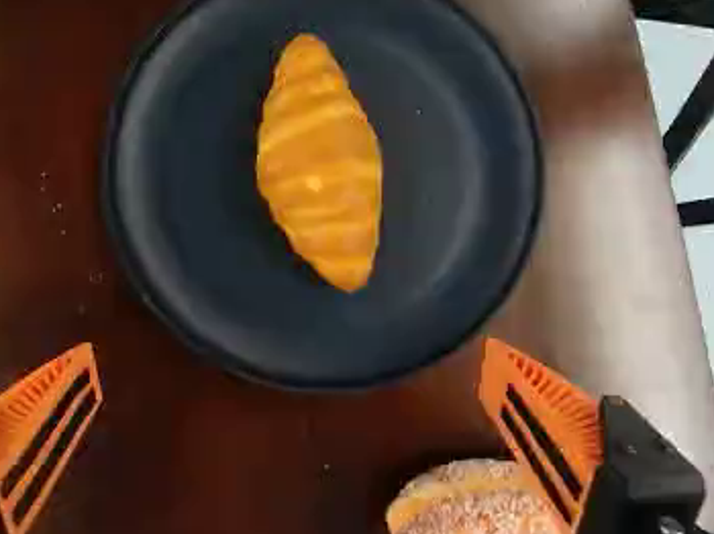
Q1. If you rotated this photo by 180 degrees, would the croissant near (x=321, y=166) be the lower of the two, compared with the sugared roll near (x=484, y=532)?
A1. yes

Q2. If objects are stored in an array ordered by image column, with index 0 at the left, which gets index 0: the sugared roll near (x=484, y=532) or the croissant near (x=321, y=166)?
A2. the croissant

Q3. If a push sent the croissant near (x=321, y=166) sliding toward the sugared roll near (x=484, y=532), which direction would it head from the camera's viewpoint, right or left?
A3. right

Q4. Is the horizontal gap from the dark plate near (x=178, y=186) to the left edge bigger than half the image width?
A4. no

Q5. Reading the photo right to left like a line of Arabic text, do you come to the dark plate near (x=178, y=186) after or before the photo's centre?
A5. after

